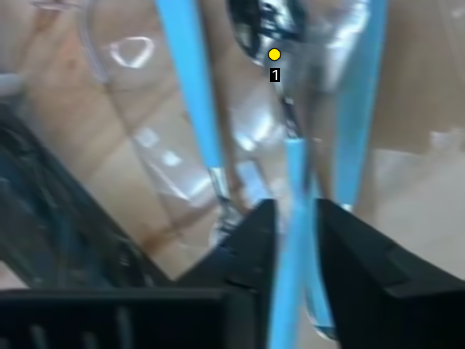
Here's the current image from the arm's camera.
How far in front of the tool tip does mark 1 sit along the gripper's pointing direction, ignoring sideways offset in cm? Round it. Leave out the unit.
4

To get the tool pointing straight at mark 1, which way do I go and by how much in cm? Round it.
1 left, 5 up

